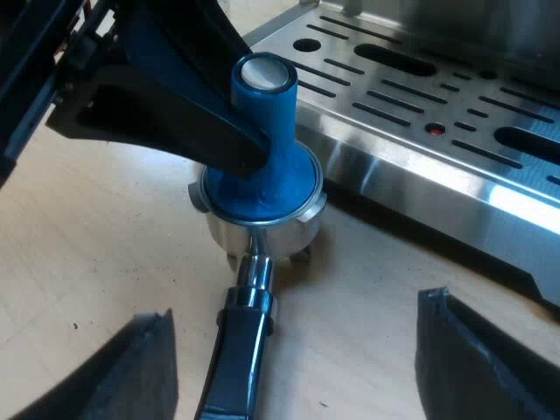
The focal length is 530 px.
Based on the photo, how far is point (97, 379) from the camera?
83 mm

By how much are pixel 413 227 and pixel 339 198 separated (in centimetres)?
5.8

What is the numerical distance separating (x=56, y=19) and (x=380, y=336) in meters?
0.19

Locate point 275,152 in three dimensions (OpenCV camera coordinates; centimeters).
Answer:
(-0.5, -2.7, 21.6)

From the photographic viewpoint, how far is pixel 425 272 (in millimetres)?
290

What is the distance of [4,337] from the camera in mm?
267

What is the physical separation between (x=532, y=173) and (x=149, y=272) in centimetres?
20.3

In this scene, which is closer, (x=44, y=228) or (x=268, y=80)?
(x=268, y=80)

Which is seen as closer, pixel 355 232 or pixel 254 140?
pixel 254 140

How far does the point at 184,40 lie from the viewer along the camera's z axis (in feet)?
0.70

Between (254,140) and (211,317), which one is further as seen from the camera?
(211,317)

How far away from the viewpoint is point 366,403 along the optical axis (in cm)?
23.9

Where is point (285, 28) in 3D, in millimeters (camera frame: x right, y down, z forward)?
(-2, -133, 372)

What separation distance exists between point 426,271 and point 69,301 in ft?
0.62

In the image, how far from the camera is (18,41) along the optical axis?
0.484 ft

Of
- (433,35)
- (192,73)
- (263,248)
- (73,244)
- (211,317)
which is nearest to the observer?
(192,73)

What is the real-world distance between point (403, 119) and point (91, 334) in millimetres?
198

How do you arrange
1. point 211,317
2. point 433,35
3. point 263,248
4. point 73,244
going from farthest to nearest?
point 433,35, point 73,244, point 211,317, point 263,248

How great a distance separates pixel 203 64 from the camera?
0.22m

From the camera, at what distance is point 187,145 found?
0.20 metres

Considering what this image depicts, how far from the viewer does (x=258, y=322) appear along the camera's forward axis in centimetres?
23.0

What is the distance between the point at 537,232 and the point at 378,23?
199mm

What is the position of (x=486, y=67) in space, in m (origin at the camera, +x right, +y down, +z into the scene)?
(0.122, -0.093, 0.330)
